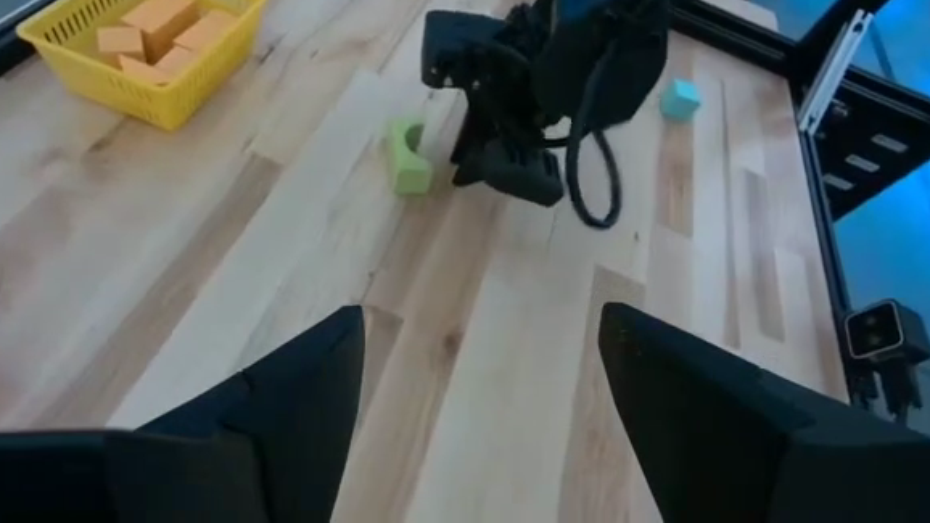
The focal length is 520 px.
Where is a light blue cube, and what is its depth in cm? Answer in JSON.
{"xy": [681, 97], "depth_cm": 56.7}
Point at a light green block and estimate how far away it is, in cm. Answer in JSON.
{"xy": [409, 168], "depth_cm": 41.6}
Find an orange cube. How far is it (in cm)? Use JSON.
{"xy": [166, 13], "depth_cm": 43.5}
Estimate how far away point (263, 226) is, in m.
0.383
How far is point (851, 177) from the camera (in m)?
0.773
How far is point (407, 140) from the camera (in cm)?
43.8
